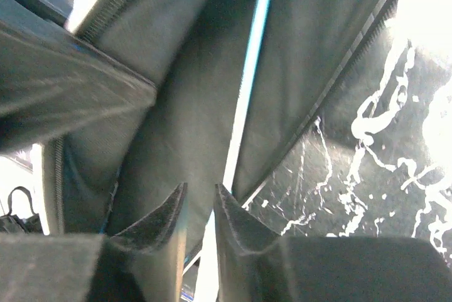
Along the gripper's pointing direction, the bag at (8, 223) lies ahead of the fingertips by 10 centimetres.
With respect to the gripper tips, the lateral displacement of the bag is 30 centimetres left.
